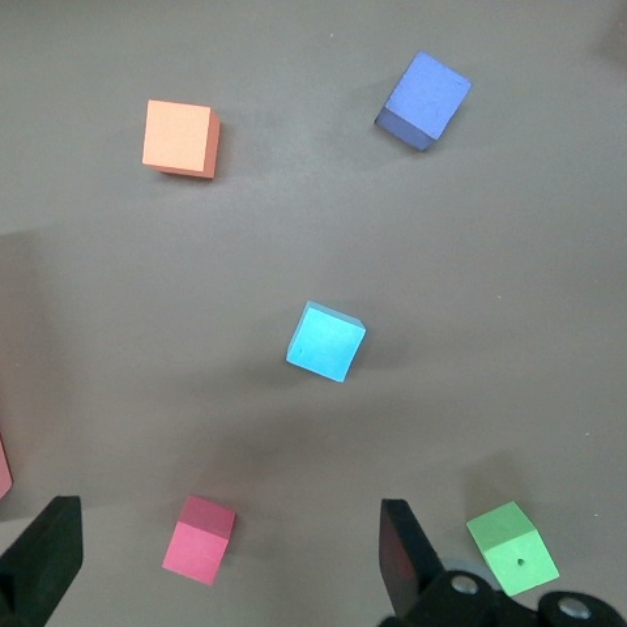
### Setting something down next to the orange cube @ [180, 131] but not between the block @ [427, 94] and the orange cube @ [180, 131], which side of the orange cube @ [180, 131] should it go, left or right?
Left

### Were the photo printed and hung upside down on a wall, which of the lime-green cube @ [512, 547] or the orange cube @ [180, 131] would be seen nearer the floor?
The orange cube

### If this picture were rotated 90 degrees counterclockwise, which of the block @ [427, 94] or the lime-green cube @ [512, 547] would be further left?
The block

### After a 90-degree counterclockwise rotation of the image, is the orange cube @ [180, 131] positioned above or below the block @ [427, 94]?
Below

